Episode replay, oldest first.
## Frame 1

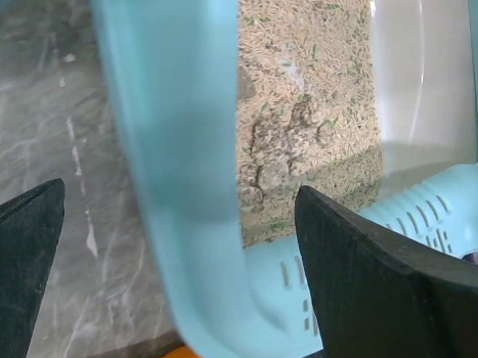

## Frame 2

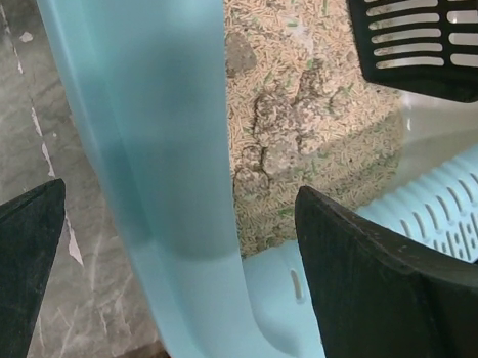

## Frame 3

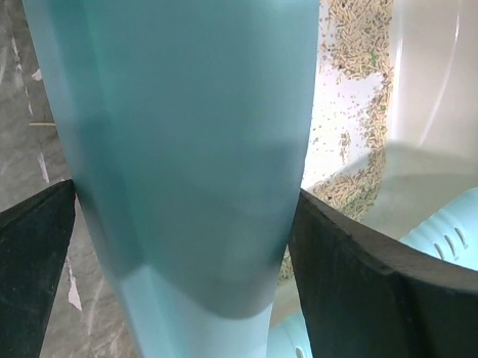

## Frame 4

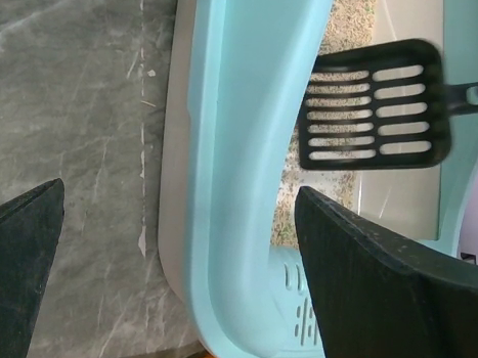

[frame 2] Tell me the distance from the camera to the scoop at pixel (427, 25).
approx. 11.1 inches
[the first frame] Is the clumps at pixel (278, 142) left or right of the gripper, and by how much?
3.2 inches right
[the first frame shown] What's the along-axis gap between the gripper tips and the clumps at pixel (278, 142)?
approx. 6.1 inches
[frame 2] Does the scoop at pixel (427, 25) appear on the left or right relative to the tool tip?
right
